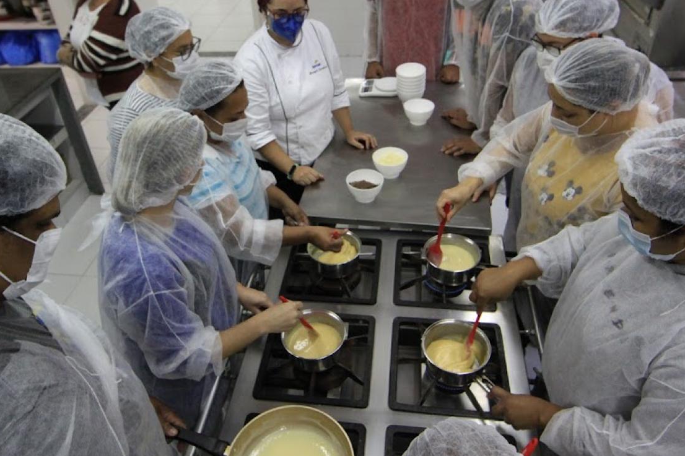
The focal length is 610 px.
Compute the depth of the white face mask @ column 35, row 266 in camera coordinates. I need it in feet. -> 3.3 feet
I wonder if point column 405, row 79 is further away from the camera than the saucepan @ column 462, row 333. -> yes
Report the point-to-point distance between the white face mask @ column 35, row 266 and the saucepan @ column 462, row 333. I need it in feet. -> 3.0 feet
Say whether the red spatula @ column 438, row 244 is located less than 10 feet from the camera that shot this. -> yes
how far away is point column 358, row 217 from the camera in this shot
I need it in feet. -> 5.7 feet
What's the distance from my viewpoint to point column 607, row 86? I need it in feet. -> 4.4 feet
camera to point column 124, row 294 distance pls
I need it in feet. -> 3.9 feet
